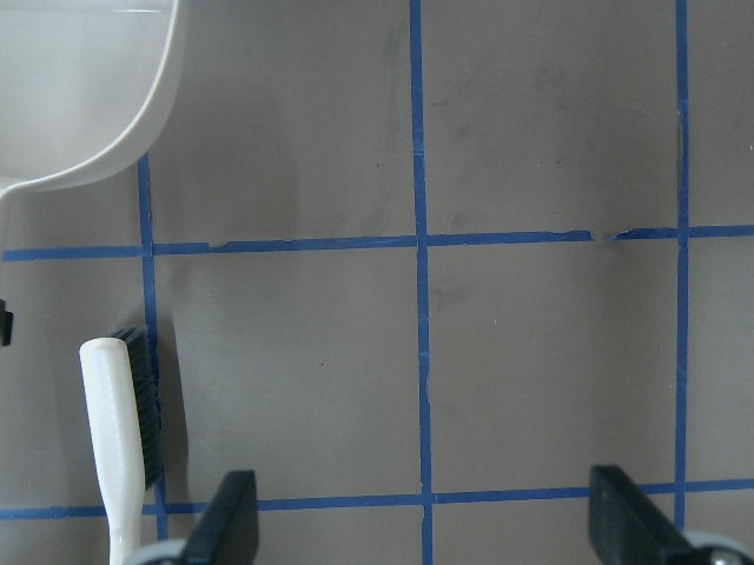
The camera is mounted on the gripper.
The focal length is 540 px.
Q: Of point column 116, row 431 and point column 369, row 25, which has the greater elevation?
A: Point column 116, row 431
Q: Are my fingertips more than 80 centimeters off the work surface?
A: No
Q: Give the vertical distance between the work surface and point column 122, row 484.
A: 6 centimeters
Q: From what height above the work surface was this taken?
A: 49 centimeters
